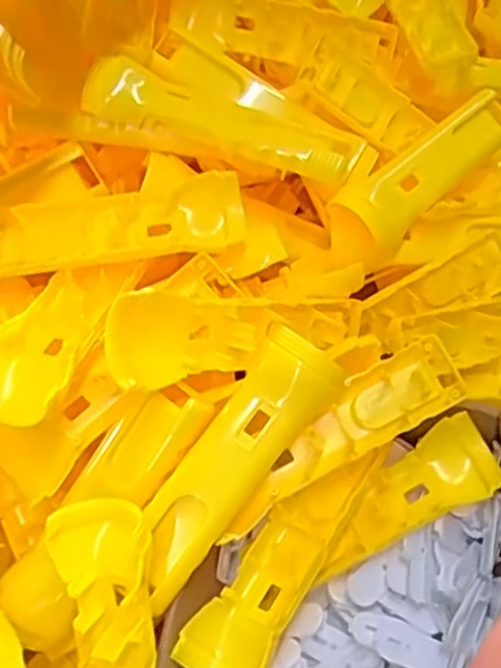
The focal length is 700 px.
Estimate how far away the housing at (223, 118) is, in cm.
45.3
